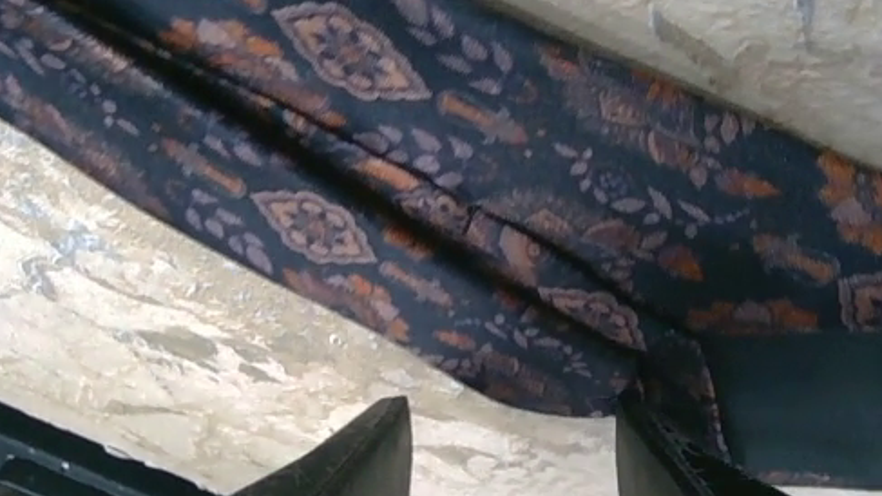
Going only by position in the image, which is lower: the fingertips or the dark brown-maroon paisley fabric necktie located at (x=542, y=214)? the fingertips
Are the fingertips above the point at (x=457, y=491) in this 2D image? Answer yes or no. yes
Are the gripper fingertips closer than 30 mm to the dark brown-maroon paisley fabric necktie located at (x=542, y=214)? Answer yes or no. no
